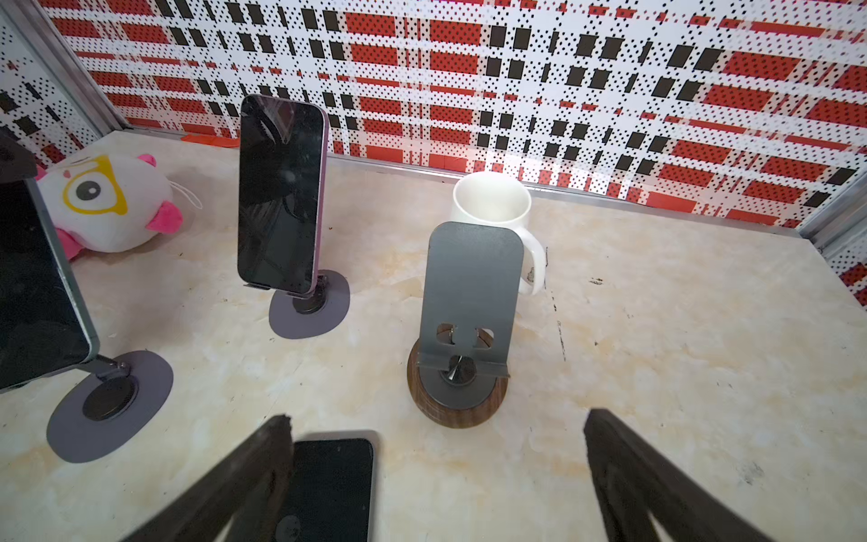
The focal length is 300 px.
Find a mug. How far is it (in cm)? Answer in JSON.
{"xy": [492, 200], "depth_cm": 34.9}
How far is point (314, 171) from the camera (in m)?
0.244
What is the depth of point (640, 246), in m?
0.397
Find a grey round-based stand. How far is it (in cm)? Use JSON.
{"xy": [82, 439], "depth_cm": 24.2}
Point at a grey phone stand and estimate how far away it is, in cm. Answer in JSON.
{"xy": [449, 348], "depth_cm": 22.6}
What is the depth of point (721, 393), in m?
0.281
